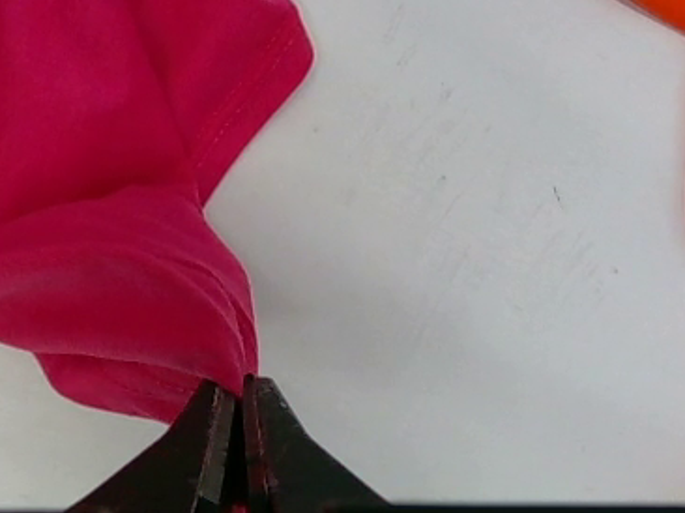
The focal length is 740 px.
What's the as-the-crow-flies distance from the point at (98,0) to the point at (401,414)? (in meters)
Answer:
The 3D distance between the point at (98,0) and the point at (401,414) comes to 0.19 m.
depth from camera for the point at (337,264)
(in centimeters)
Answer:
The point at (337,264) lies at roughly 28 cm from the camera.
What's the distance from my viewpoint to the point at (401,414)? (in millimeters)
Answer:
The point at (401,414) is at a depth of 306 mm.
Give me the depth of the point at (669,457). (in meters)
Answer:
The range from the camera to the point at (669,457) is 0.37 m.
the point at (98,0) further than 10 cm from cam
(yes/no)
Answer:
Yes
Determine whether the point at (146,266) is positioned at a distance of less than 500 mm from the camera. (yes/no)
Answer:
Yes
